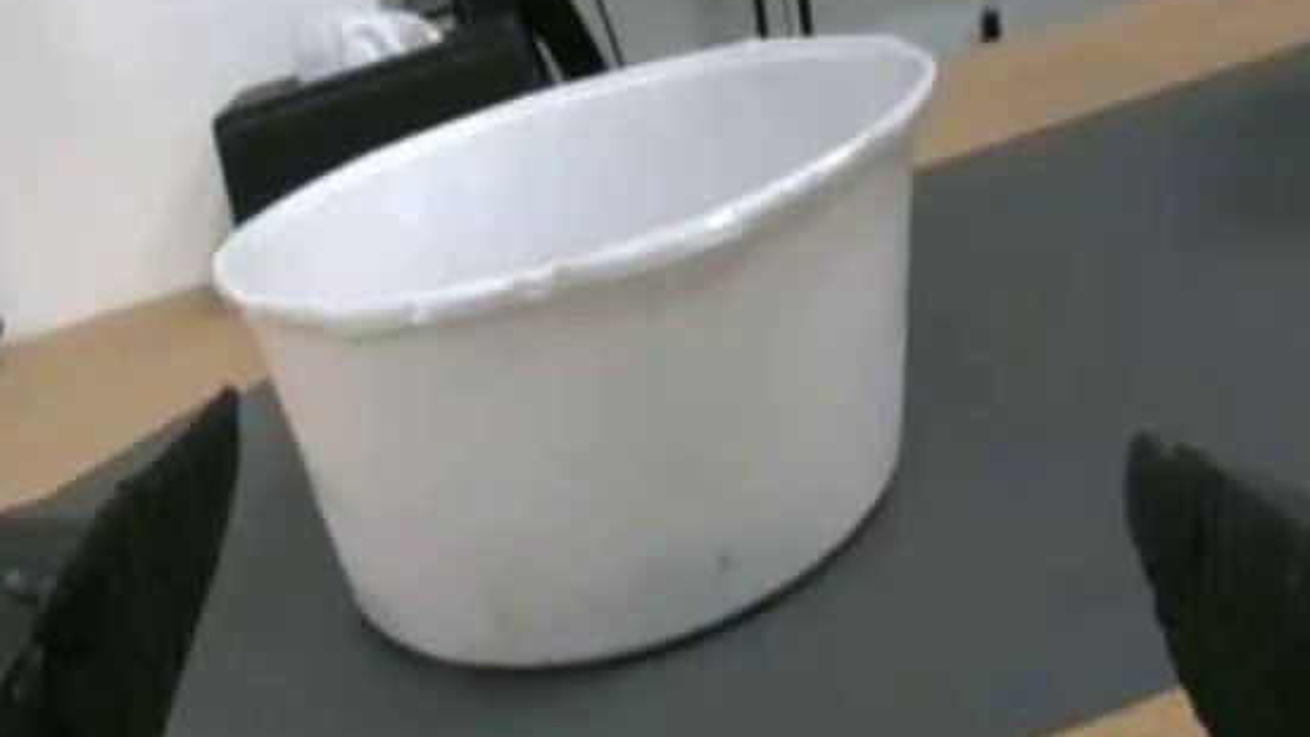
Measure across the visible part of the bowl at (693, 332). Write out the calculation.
Real size ≈ 18.1 cm
Opposite edges: (307, 476), (909, 253)
Size in pixels = √((909 − 307)² + (476 − 253)²) = 642 px
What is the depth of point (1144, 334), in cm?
40.0
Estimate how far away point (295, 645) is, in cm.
37.6
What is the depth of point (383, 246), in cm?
45.0
